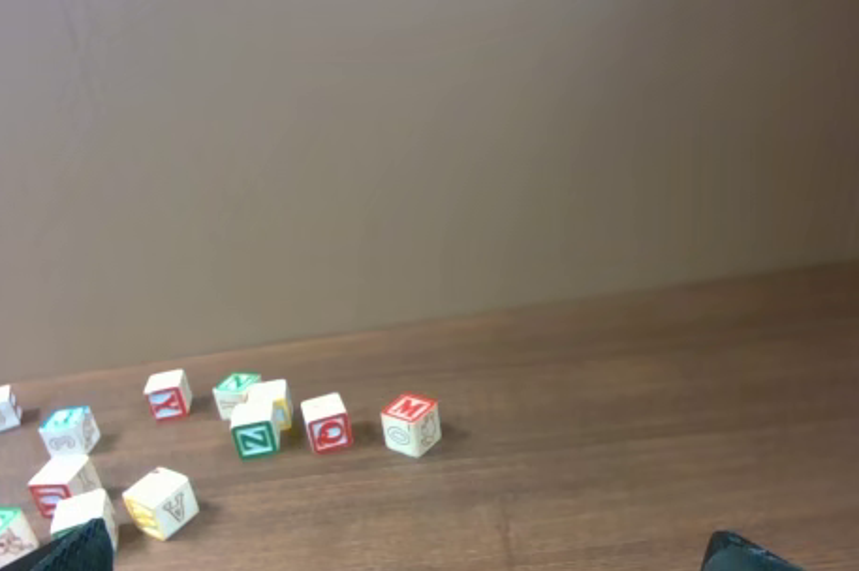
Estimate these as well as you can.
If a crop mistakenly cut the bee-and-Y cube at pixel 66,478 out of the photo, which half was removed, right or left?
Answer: left
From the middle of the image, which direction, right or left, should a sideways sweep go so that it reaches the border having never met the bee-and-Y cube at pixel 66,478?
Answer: right
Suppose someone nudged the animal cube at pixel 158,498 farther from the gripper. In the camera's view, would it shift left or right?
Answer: left
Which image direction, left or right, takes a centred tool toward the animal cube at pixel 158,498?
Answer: left
